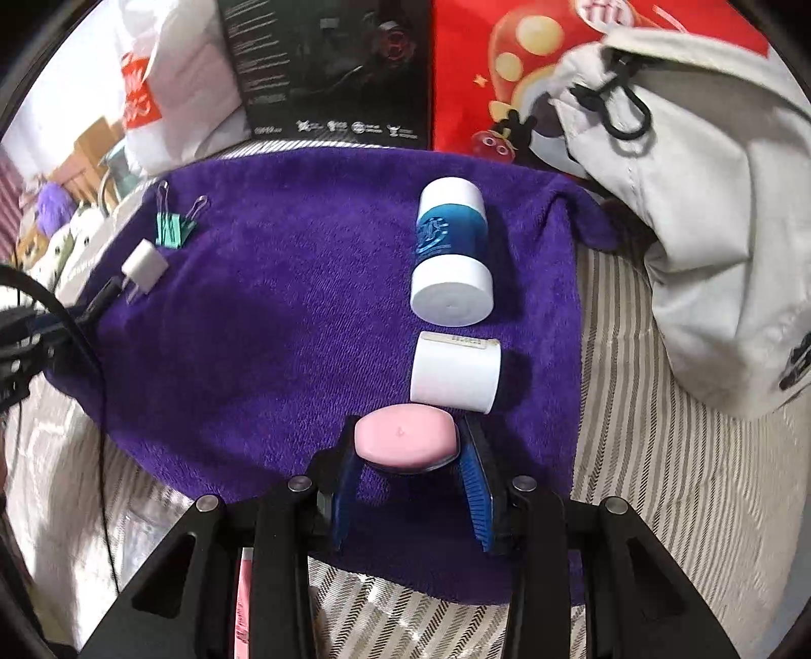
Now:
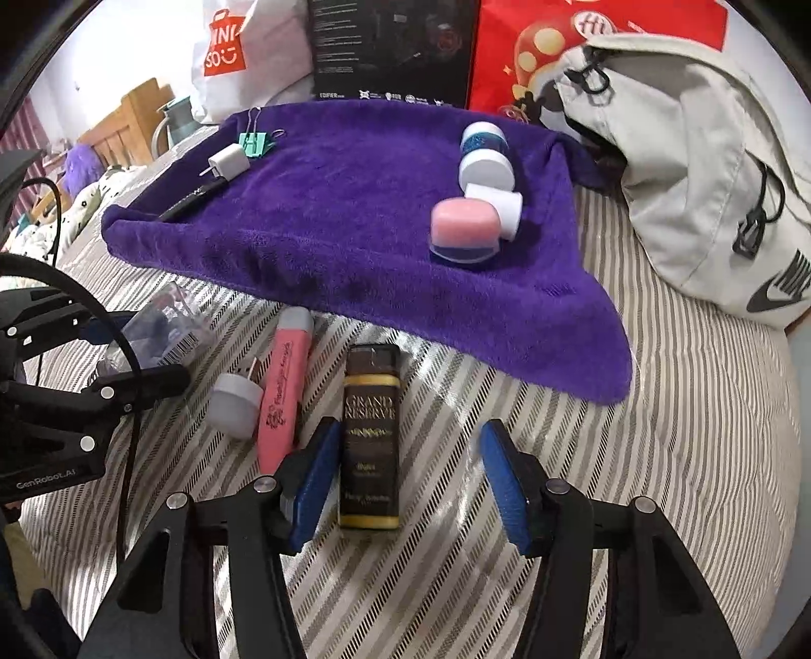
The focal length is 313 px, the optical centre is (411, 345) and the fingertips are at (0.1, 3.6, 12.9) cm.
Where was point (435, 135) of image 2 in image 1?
[386, 195]
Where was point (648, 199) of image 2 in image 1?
[681, 287]
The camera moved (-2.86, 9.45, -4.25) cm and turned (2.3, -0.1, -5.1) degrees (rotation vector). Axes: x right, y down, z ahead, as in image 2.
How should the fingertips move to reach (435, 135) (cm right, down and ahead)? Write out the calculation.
Match in image 1: (386, 195)
Lens distortion: too large to triangulate
Estimated depth ≈ 23.0 cm
Right of the camera ≈ 2.1 cm
Down from the camera ≈ -18.6 cm
From the fingertips = (right, down, depth) - fingertips = (2.1, -18.6, 23.0) - (0.1, 3.6, 12.9) = (2.0, -22.2, 10.1) cm
Between the fingers? no
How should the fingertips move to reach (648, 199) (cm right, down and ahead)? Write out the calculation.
Match in image 1: (681, 287)
Lens distortion: too large to triangulate
Estimated depth ≈ 16.1 cm
Right of the camera ≈ 17.3 cm
Down from the camera ≈ -10.6 cm
From the fingertips = (right, down, depth) - fingertips = (17.3, -10.6, 16.1) - (0.1, 3.6, 12.9) = (17.2, -14.2, 3.2) cm
Between the fingers? no
